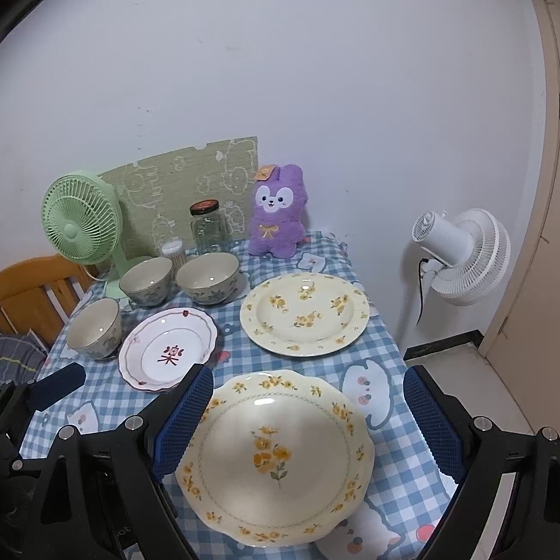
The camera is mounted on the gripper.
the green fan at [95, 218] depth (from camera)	37.4 centimeters
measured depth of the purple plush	57.2 centimeters
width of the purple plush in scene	11.5 centimeters
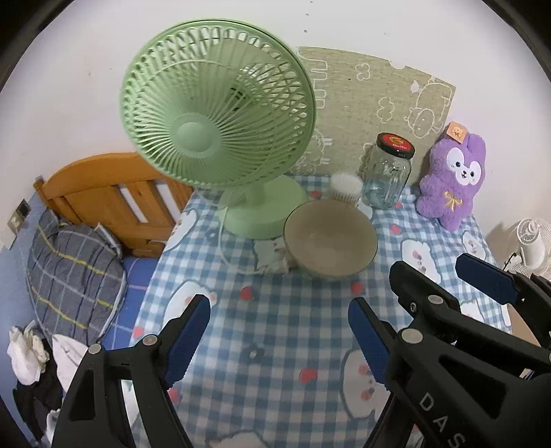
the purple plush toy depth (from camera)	30.1 centimeters
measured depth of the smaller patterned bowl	31.3 centimeters
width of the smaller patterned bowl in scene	12.7 centimeters
